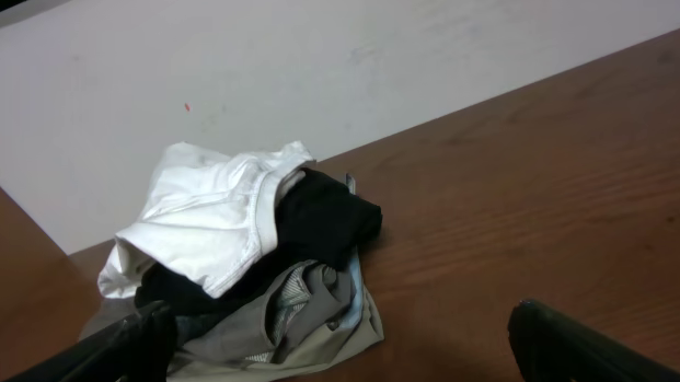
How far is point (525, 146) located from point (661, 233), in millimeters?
195 millimeters.
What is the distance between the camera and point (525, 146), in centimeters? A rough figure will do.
45 centimeters.
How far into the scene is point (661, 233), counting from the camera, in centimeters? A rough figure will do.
28 centimeters.
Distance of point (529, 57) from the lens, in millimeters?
575 millimeters.
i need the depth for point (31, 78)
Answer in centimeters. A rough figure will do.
53 centimeters.
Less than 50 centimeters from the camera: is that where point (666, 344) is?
Yes.
